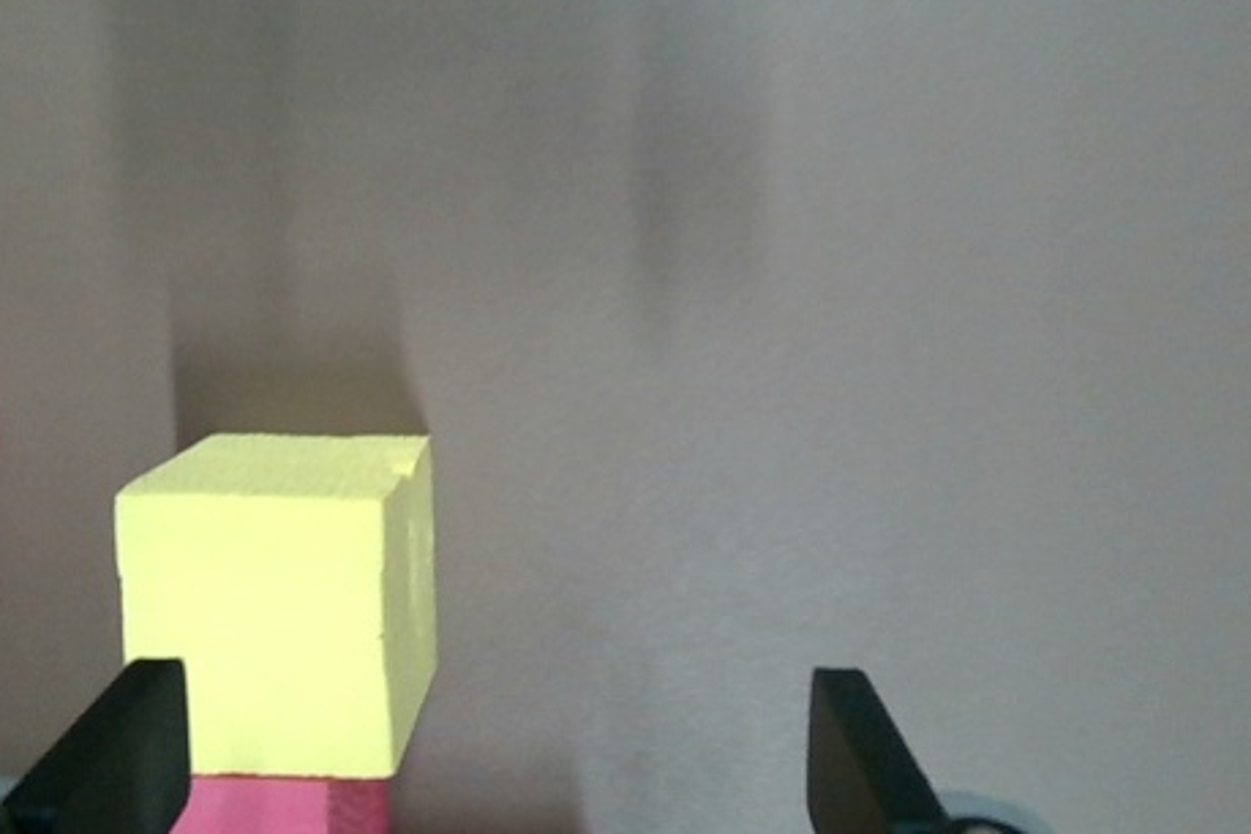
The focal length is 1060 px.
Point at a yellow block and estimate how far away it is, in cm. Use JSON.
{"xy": [271, 554], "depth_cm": 22.1}
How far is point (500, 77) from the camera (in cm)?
26.7
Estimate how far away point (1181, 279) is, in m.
0.264
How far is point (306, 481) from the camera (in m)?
0.234
